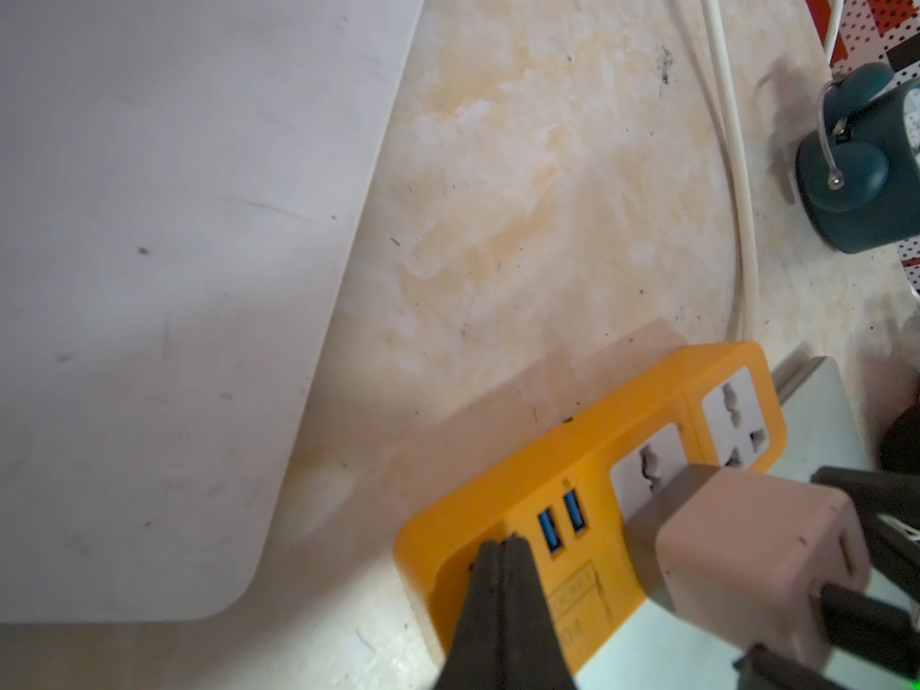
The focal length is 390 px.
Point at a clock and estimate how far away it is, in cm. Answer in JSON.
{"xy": [880, 164], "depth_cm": 21.4}
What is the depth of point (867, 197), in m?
0.220
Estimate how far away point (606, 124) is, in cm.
17.7
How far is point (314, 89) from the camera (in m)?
0.103
